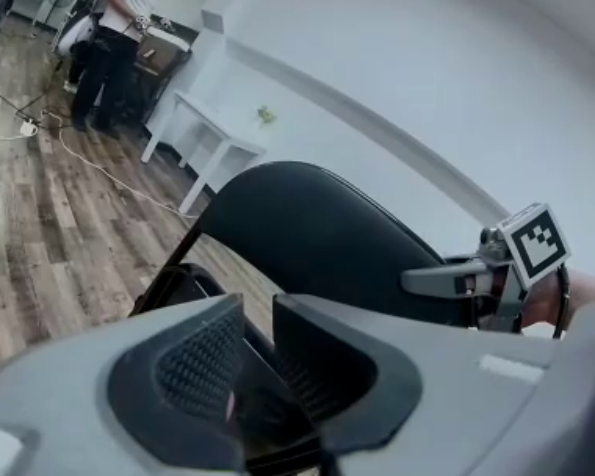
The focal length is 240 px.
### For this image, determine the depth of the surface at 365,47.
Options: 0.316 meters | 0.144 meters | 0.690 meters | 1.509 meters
1.509 meters

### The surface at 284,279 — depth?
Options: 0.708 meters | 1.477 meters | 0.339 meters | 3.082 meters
0.339 meters

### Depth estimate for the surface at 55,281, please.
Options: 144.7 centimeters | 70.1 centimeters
70.1 centimeters

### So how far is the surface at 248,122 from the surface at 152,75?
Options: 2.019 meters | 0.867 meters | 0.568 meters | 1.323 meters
1.323 meters

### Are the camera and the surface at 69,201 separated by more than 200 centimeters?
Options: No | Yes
No

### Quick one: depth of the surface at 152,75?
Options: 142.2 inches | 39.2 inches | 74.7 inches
74.7 inches

